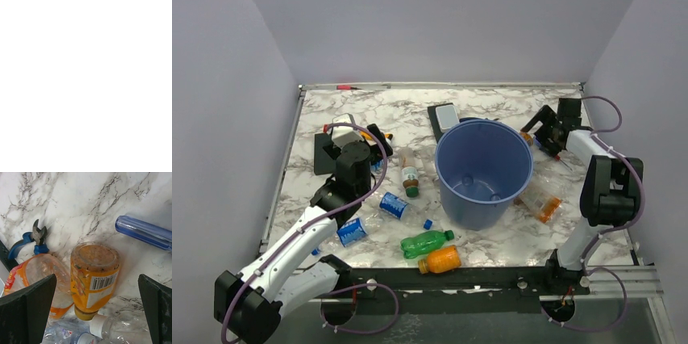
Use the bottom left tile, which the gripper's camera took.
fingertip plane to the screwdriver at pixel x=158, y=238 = 31 mm
